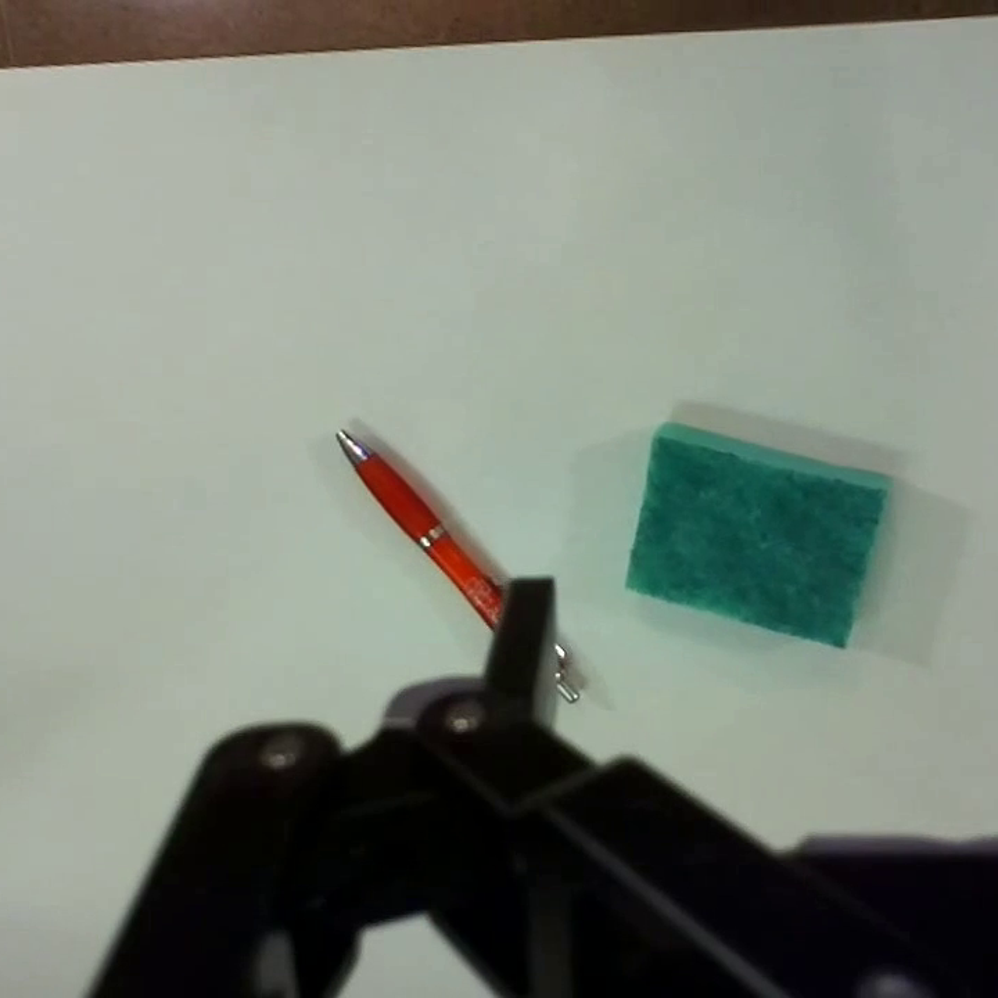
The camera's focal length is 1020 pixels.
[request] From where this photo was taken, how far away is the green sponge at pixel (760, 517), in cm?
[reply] 35.3
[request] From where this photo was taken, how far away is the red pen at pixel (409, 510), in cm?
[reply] 39.2
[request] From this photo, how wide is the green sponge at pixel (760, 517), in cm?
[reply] 8.1
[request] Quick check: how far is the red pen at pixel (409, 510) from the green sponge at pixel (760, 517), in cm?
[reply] 13.6
